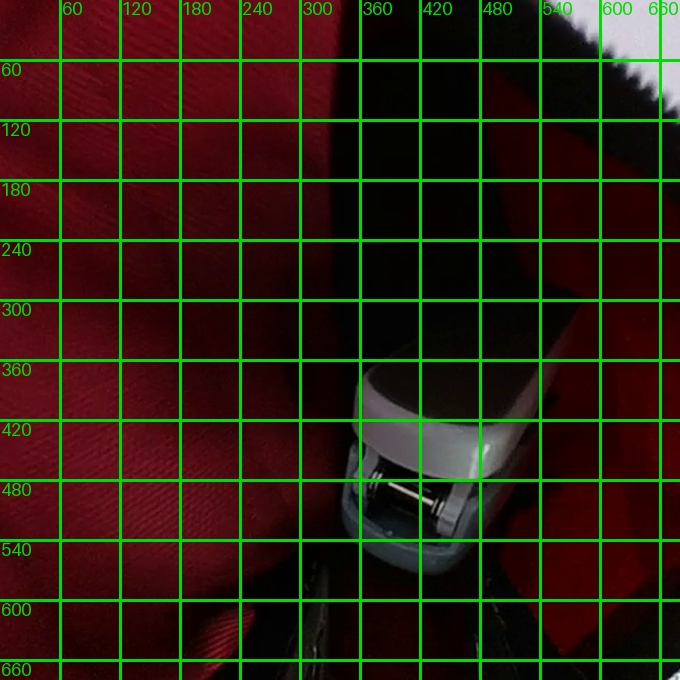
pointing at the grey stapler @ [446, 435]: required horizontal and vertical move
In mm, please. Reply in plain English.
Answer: To aim the arm at the grey stapler @ [446, 435], jog it 6 mm to the right and 36 mm up.
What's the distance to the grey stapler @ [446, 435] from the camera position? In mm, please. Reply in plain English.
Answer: In this image, the depth of the grey stapler @ [446, 435] is roughly 78 mm.
